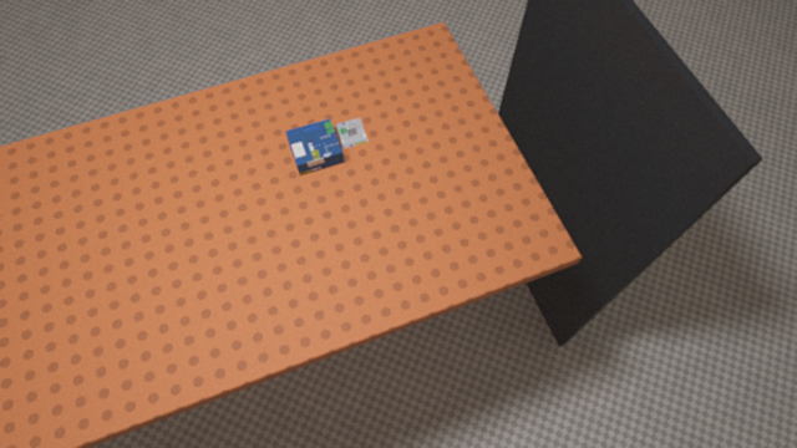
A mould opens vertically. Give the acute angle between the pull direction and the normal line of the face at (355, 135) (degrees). 14
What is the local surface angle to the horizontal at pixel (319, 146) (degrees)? 0
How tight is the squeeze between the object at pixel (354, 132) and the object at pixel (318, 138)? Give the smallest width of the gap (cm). 0.9
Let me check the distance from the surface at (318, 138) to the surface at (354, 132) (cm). 8.0
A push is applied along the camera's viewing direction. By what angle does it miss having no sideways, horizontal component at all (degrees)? 27
